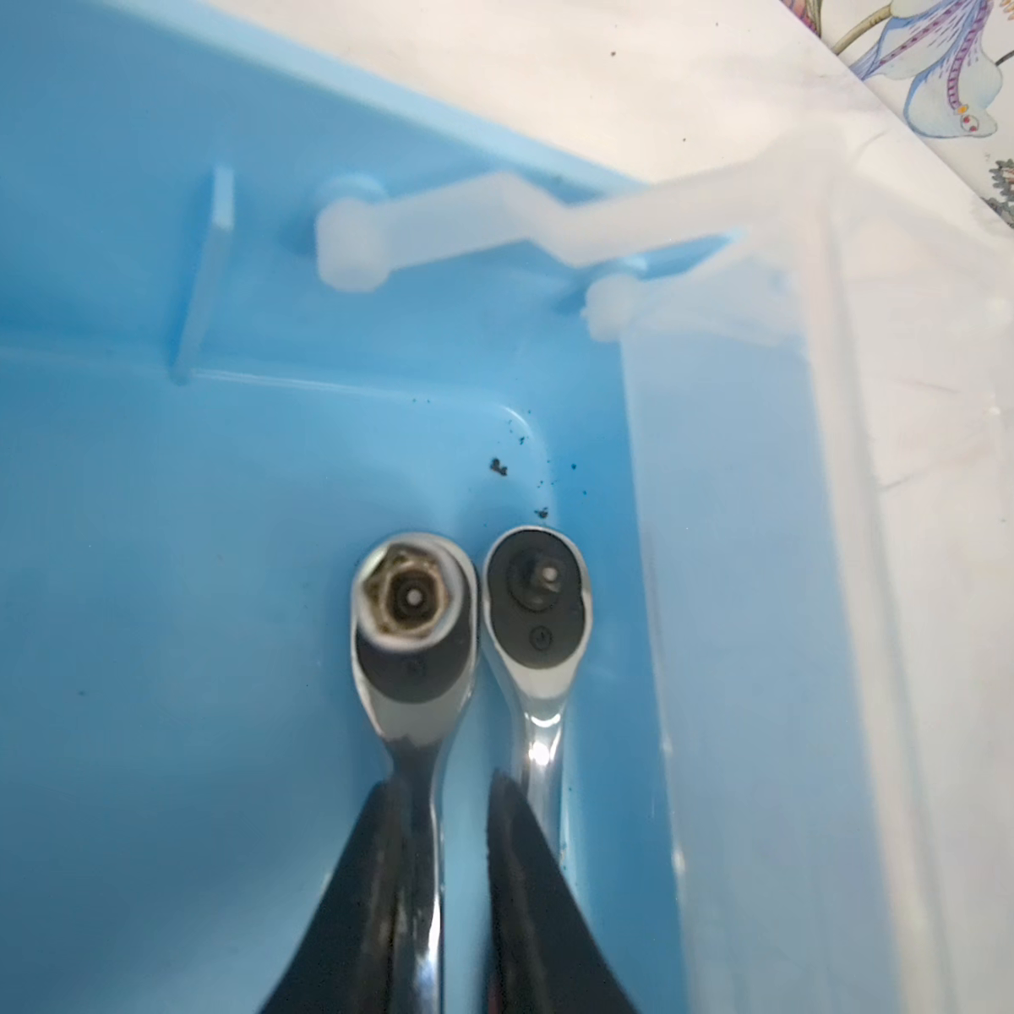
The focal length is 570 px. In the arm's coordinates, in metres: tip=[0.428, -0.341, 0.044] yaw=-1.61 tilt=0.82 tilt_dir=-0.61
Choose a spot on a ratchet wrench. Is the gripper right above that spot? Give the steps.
Ratchet wrench: pixel (414, 606)
Going straight down, the gripper lands at: (373, 780)
Offset right in the image ≈ 0.003 m
Offset up in the image ≈ 0.033 m
Image right, in the arm's axes = (cos(yaw), sin(yaw)) = (cos(-1.61), sin(-1.61)) = (-0.039, -0.999)
Image up, in the arm's axes = (-sin(yaw), cos(yaw)) = (0.999, -0.039)
Move = offset right × image right + offset up × image up = 0.003 × (-0.039, -0.999) + 0.033 × (0.999, -0.039) = (0.033, -0.004) m
Goal = tip + move = (0.428, -0.341) + (0.033, -0.004) = (0.461, -0.345) m
Distance to move = √(0.033² + (-0.004)²) = 0.033 m
Lined up (within 0.02 m)? 0.033 ≥ 0.02, so no
